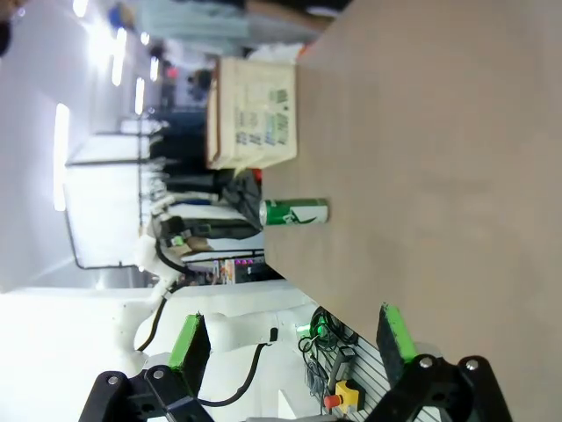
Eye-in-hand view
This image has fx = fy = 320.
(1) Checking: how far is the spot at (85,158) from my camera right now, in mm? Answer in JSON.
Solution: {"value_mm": 2090}
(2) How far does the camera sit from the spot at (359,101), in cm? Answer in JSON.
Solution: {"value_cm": 51.3}
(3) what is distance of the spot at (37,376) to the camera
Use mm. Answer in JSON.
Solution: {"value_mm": 1409}
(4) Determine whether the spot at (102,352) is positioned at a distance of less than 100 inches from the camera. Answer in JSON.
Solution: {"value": true}
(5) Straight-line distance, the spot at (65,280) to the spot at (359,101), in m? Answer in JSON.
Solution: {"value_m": 2.875}
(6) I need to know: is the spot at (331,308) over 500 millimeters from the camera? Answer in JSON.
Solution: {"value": true}
